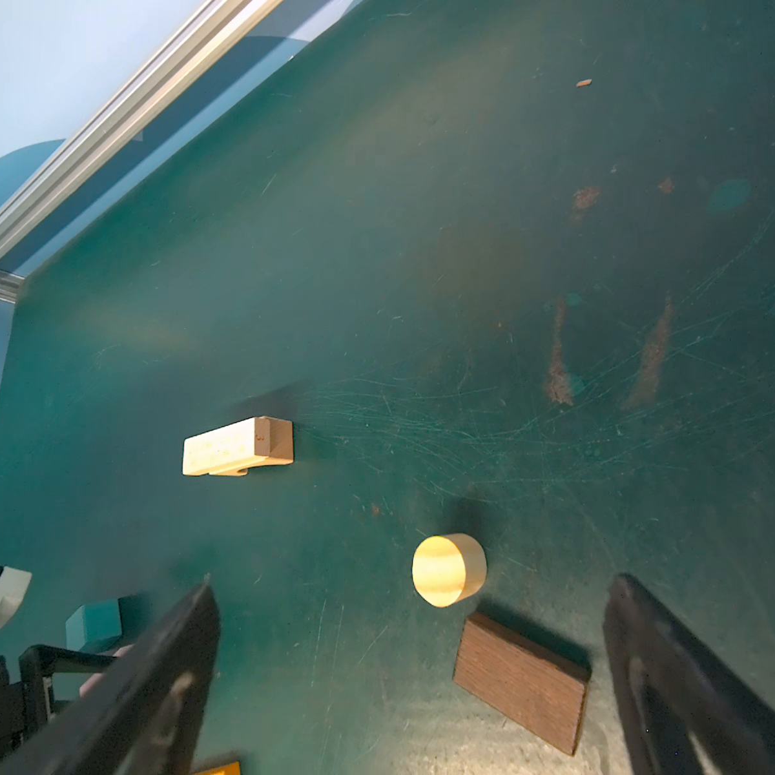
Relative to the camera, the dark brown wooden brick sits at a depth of 0.204 metres.
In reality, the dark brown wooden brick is 0.035 metres wide.
